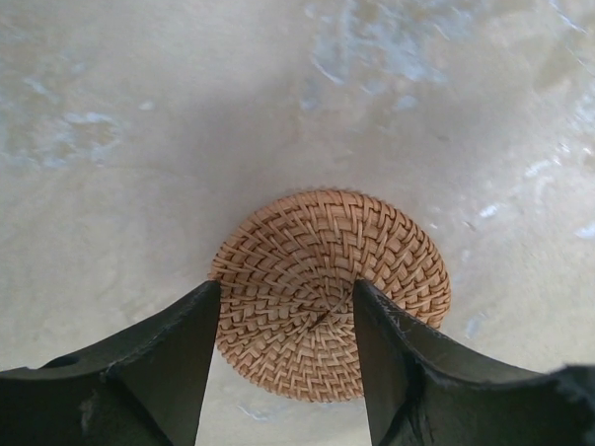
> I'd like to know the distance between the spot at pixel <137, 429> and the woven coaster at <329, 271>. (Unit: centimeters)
I get 8.7 cm.
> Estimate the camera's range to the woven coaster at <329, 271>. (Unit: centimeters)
14.7 cm, roughly.
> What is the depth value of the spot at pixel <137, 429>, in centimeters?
Around 7.5 cm.
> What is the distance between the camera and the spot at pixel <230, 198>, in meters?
The spot at pixel <230, 198> sits about 0.146 m away.
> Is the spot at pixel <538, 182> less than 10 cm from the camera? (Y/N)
N
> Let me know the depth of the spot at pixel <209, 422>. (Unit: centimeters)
The spot at pixel <209, 422> sits about 19.0 cm away.
